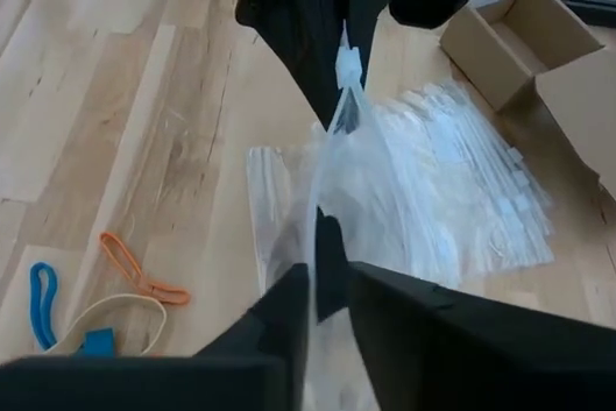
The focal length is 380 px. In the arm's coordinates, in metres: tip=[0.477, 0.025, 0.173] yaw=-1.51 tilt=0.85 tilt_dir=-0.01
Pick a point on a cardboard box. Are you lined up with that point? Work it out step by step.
Cardboard box: at (535, 33)
Going straight down, the gripper lands at: (288, 355)
Gap right in the image ≈ 0.266 m
Gap up in the image ≈ 0.329 m
Image right, in the arm's axes = (cos(yaw), sin(yaw)) = (cos(-1.51), sin(-1.51)) = (0.061, -0.998)
Image up, in the arm's axes = (-sin(yaw), cos(yaw)) = (0.998, 0.061)
Move = gap right × image right + gap up × image up = 0.266 × (0.061, -0.998) + 0.329 × (0.998, 0.061) = (0.345, -0.245) m
New position = tip + move = (0.477, 0.025) + (0.345, -0.245) = (0.822, -0.220) m
Length of the move = √(0.345² + (-0.245)²) = 0.423 m
Lined up (within 0.02 m)? 0.423 ≥ 0.02, so no
